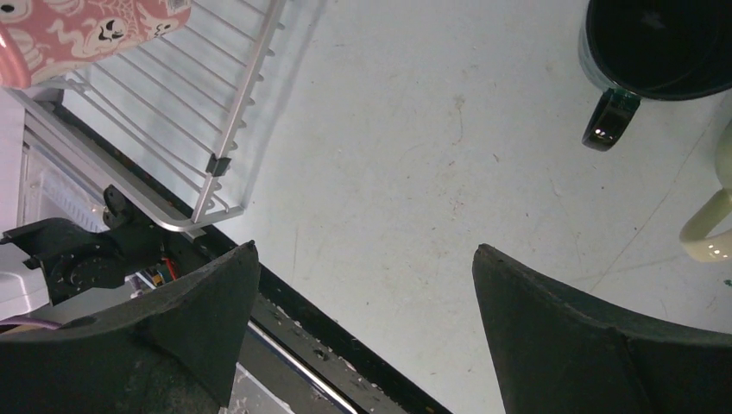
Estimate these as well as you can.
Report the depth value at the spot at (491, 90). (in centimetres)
Around 30.0 cm.

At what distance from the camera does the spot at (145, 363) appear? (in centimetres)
Around 7.2 cm.

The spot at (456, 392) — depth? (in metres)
Around 0.375 m.

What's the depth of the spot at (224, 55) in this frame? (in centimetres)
Around 39.7 cm.

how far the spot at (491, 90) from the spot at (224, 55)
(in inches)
Around 11.1 in.

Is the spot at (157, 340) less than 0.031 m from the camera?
Nope.

